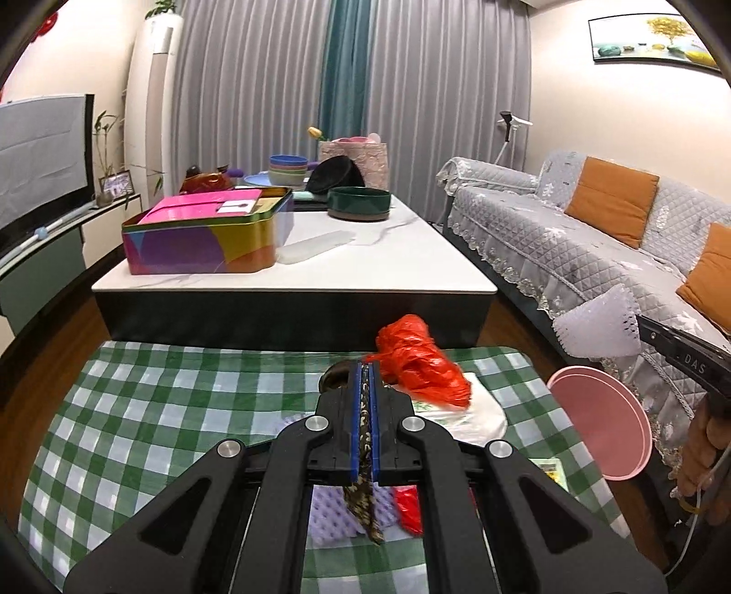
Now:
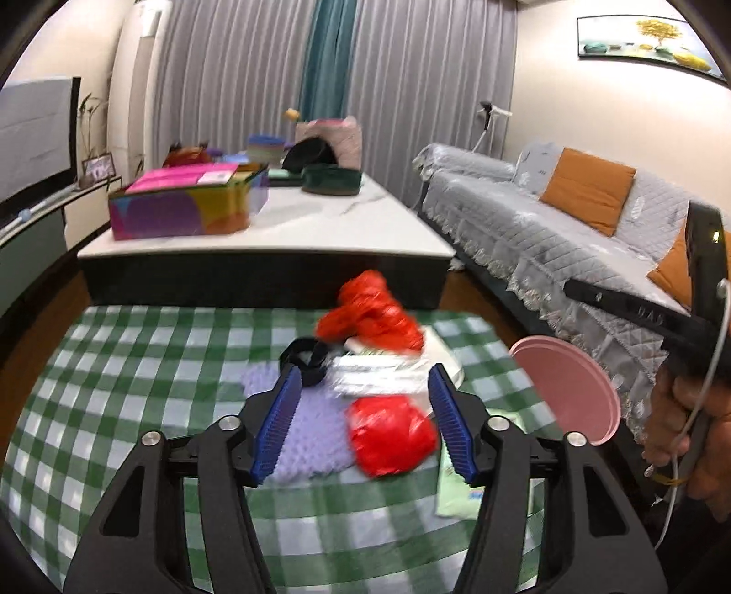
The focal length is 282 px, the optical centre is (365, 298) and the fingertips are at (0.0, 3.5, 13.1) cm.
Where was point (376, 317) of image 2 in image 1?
[419, 368]
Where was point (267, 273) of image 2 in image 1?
[298, 314]
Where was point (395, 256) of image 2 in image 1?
[434, 293]
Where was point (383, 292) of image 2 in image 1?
[427, 340]
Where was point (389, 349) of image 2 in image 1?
[434, 403]
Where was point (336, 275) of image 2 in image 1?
[371, 312]
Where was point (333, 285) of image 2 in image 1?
[369, 324]
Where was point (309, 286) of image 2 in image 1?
[343, 325]
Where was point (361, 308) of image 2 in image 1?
[404, 358]
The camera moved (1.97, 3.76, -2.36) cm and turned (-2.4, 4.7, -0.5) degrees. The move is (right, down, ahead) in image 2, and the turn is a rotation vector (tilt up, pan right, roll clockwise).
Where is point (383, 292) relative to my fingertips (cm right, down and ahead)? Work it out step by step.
Same point in image 1: (427, 340)
Lens distortion: small
Corrected for the turn = (427, 340) rotated by (2.4, -4.7, 0.5) degrees = (403, 328)
Disparity in y = 328 - 292 = 36 px
Pixels from centre = 328 - 298 = 30 px
Depth = (focal length * move down - pixels from centre * move ahead) / disparity = (282 * 3.76 - 30 * (-2.36)) / 36 = (1060.32 - (-70.8)) / 36 = 1131.12 / 36 = 31.4 cm
Right of the camera = (x - centre x) * depth / focal length = (383 - 365) * 31.4 / 282 = 2.0 cm
Down from the camera = (y - centre y) * depth / focal length = (292 - 298) * 31.4 / 282 = -0.7 cm
Offset = (right, down, depth) - fingertips = (2.0, -0.7, 31.4) - (0.0, 3.5, 13.1) = (2.0, -4.2, 18.3) cm
Is that point where the fingertips would close? no
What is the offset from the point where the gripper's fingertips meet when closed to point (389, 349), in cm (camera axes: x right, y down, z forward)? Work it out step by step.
Same point in image 1: (434, 403)
Lens distortion: too large to triangulate
Depth ≈ 28.2 cm
Right of the camera = (x - centre x) * depth / focal length = (389 - 365) * 28.2 / 282 = 2.4 cm
Down from the camera = (y - centre y) * depth / focal length = (349 - 298) * 28.2 / 282 = 5.1 cm
Offset = (right, down, depth) - fingertips = (2.4, 5.1, 28.2) - (0.0, 3.5, 13.1) = (2.4, 1.6, 15.1) cm
Is that point where the fingertips would close? no
